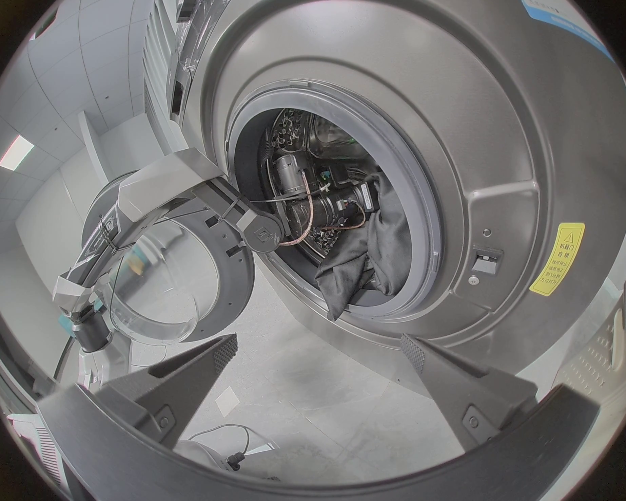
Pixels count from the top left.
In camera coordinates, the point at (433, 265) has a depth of 5 inches.
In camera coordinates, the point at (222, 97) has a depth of 6 inches.
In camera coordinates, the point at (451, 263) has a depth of 4 inches.
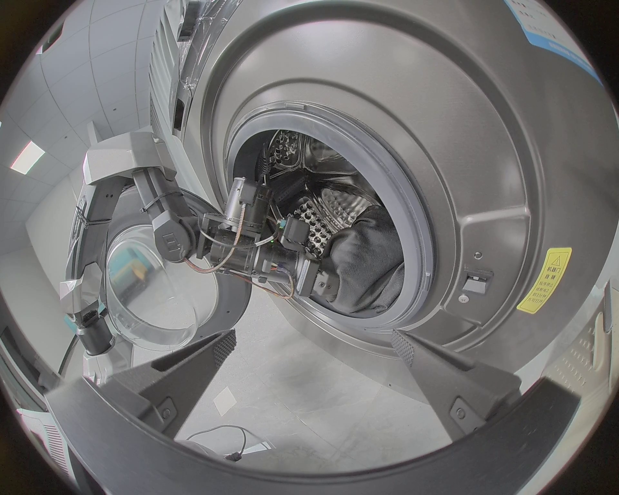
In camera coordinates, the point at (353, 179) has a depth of 17 inches.
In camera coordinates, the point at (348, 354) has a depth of 15 inches.
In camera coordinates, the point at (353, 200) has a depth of 19 inches.
